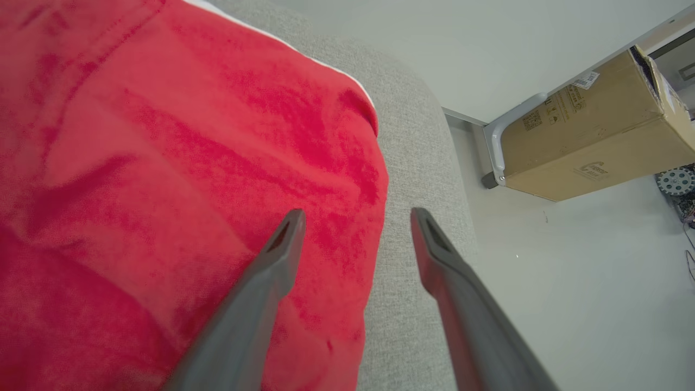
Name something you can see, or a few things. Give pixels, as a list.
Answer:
- cardboard box (592, 108)
- garment (162, 136)

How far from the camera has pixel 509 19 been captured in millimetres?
489
